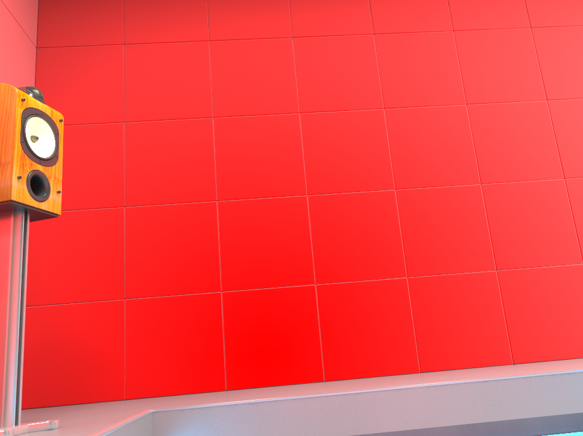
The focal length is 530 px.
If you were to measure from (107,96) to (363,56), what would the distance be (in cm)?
152

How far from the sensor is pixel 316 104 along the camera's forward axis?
312cm

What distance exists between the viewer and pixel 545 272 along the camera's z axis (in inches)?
115

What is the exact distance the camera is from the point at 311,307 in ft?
9.24

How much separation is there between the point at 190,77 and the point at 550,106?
7.07 ft

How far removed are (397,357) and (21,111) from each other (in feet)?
6.80

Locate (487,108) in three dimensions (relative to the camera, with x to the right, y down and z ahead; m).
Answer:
(1.17, -0.65, 3.16)

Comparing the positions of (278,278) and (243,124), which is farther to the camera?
(243,124)

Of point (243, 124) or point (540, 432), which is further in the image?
point (243, 124)

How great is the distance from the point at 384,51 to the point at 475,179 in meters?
0.95

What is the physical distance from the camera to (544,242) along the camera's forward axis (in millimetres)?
2971

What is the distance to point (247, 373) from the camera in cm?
272

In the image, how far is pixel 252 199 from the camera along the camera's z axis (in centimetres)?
295

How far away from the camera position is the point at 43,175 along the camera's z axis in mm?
1662

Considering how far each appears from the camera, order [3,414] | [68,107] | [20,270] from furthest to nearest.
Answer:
[68,107] → [20,270] → [3,414]

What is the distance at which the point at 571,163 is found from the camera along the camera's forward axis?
10.2ft

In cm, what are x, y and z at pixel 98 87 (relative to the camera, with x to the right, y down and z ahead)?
(-111, -75, 308)

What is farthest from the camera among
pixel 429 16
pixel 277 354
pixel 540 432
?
pixel 429 16

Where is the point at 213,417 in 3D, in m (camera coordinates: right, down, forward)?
(-0.28, 0.71, 1.91)

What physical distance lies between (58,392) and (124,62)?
184 cm

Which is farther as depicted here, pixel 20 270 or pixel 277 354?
pixel 277 354

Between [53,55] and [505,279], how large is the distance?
9.39 feet

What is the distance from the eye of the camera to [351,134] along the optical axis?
3.08m
